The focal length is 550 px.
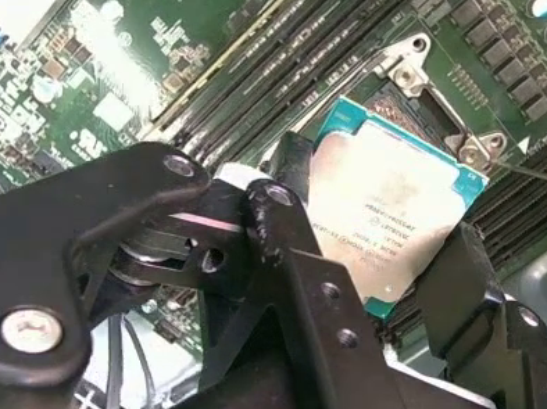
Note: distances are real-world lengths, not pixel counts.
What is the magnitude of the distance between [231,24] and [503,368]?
0.590ft

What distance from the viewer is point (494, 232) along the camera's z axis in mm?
255

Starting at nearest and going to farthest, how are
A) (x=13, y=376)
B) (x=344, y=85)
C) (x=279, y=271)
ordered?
(x=13, y=376)
(x=279, y=271)
(x=344, y=85)

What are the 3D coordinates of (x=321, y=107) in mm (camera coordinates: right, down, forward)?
(21, -42, 240)

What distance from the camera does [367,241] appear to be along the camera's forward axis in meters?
0.144

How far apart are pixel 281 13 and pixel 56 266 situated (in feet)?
0.582

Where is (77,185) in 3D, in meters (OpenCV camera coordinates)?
(-0.030, -0.003, 0.090)

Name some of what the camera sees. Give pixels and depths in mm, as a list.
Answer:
- cpu (390,211): 140 mm

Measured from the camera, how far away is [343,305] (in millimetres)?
83

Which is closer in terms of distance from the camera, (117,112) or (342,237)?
(342,237)

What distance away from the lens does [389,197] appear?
0.139 meters

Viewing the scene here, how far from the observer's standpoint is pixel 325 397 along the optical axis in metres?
0.066

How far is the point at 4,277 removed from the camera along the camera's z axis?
6.8cm

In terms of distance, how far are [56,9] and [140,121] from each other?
0.175 feet

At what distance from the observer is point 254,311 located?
9.3 cm

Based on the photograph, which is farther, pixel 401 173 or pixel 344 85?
pixel 344 85

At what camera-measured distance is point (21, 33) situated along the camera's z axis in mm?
233

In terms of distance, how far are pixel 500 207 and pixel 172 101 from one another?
15.6 centimetres
